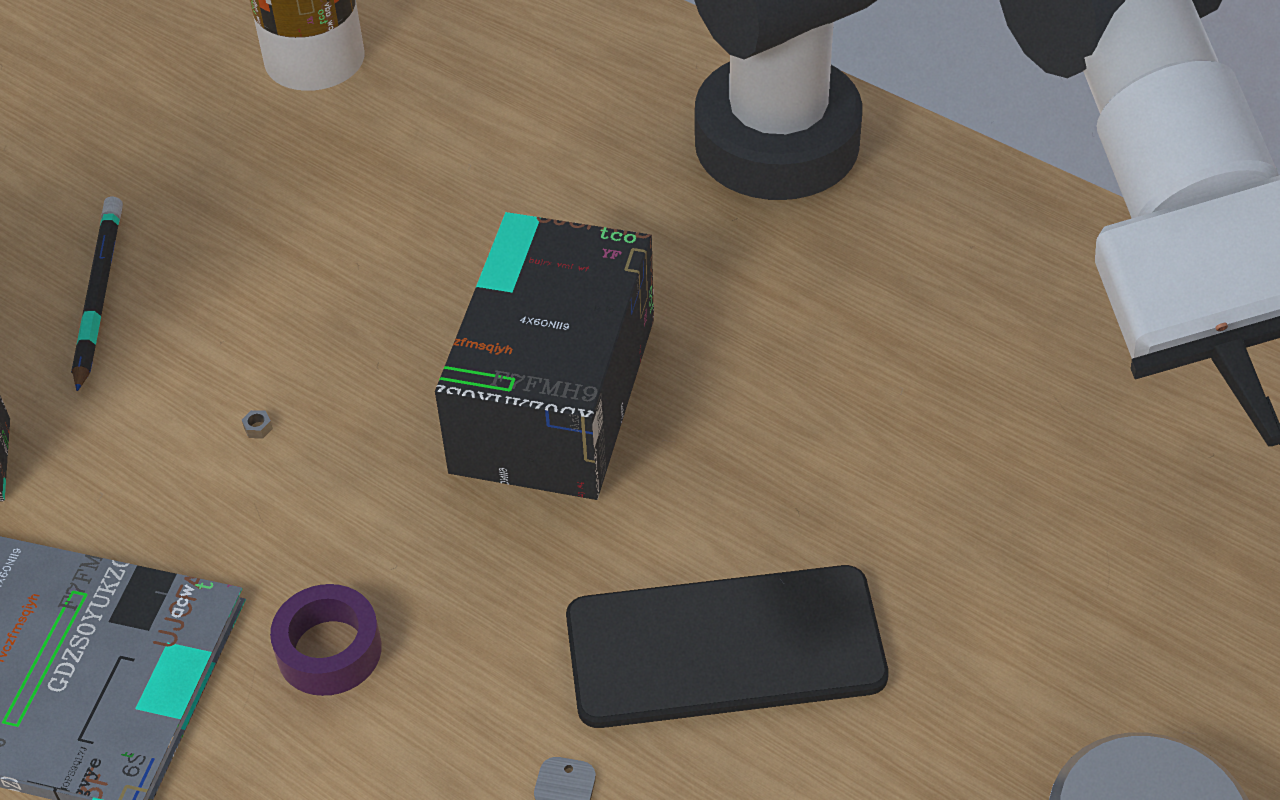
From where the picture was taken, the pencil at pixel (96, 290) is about 1049 mm away.
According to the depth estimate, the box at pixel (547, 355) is 939 mm from the camera.
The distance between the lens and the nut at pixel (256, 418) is 999 mm.
